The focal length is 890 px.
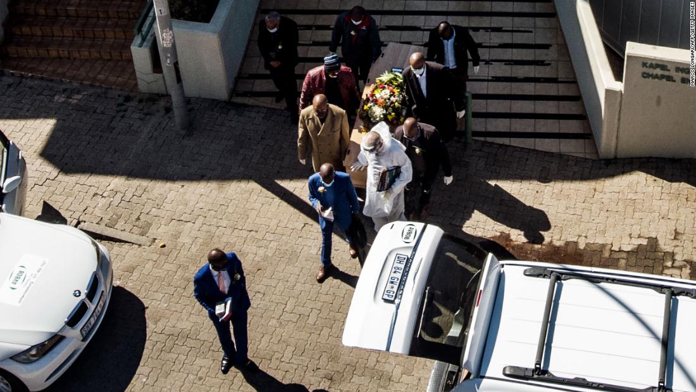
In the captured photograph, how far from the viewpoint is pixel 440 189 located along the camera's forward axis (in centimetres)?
1179

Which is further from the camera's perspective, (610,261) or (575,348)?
(610,261)

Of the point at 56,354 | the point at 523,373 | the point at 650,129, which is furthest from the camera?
the point at 650,129

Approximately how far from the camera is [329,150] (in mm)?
11102

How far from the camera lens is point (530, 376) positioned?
7375 millimetres

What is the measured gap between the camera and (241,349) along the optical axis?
9578mm

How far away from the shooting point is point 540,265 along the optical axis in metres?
8.45

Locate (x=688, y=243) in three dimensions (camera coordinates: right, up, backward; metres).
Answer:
(4.08, -0.57, -10.66)

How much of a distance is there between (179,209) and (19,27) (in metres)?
5.18

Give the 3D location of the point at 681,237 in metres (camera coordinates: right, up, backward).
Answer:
(4.02, -0.50, -10.73)

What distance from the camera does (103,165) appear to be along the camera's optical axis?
12.5 metres

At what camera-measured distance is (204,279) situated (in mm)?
8773

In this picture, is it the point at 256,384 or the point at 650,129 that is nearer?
the point at 256,384

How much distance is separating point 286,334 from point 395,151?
243 centimetres

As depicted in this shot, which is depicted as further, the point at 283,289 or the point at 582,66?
the point at 582,66

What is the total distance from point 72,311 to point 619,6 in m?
9.32

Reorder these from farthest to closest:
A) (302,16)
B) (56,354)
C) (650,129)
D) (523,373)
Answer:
1. (302,16)
2. (650,129)
3. (56,354)
4. (523,373)

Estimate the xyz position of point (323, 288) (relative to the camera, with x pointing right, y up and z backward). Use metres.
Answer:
(-0.29, -1.11, -10.65)

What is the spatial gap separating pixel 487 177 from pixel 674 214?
2403 mm

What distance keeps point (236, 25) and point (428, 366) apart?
6.43 meters

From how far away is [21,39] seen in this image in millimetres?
14609

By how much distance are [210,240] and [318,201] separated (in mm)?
1896

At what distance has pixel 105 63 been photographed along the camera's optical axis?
46.8 feet
